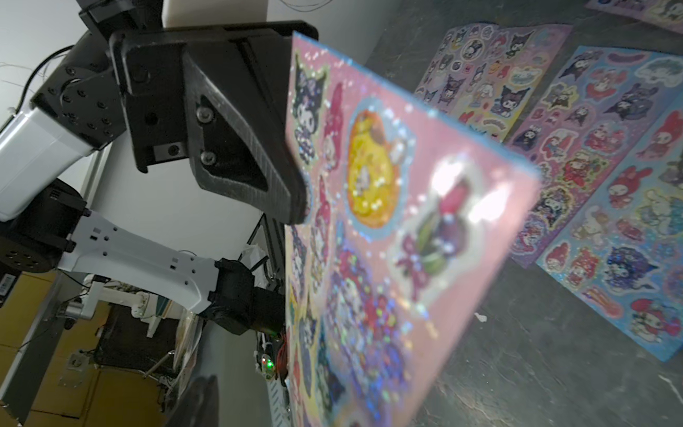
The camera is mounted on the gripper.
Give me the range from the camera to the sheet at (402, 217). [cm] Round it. 6 cm
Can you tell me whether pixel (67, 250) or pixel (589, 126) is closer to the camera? pixel (589, 126)
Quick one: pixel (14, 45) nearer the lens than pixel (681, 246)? no
